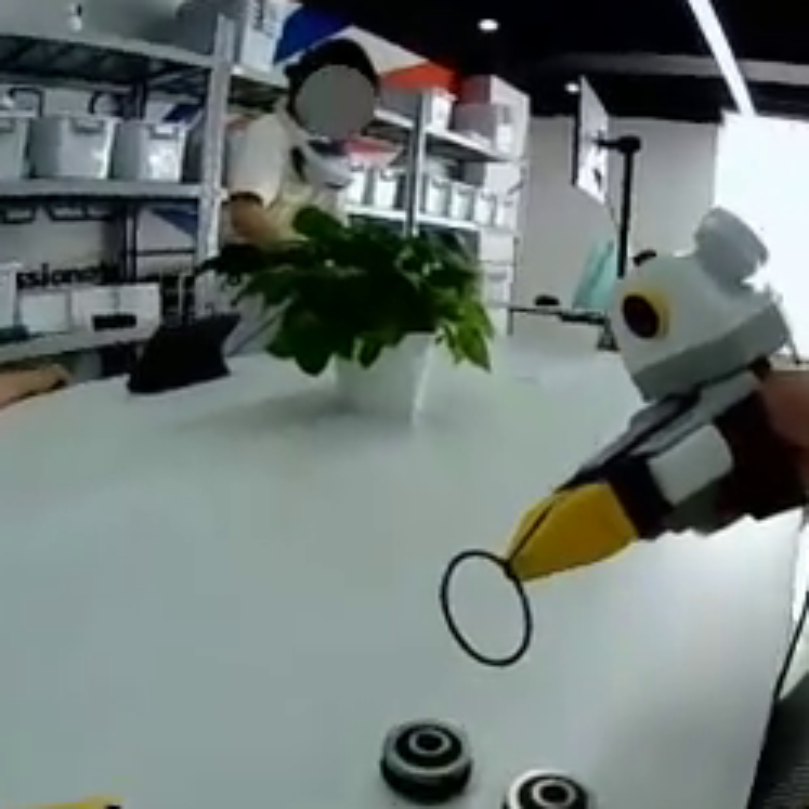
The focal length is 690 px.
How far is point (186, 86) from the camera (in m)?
2.481
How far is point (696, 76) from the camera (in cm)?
469.6
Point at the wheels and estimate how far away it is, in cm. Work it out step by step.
Pixel: (423, 755)
Endpoints: (381, 763), (472, 763)
Apparent span = 472 - 381 = 91 px
Actual span: about 4.1 cm
Depth = focal length * actual span / apparent span = 690 * 4.1 / 91 = 31.1 cm
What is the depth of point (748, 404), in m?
0.274
